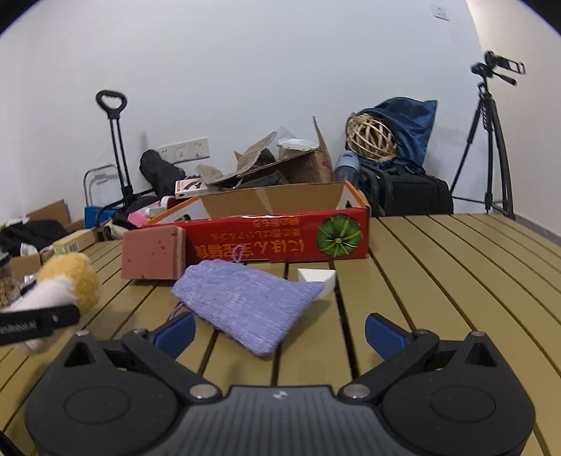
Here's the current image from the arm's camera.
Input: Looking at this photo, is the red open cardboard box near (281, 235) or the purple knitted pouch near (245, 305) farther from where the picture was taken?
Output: red open cardboard box
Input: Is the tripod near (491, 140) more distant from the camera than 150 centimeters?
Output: no
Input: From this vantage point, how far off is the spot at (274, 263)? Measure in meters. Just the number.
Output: 0.36
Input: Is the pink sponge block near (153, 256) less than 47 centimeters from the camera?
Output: yes
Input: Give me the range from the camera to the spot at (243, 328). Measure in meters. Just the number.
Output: 0.20
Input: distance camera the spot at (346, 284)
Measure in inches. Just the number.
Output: 11
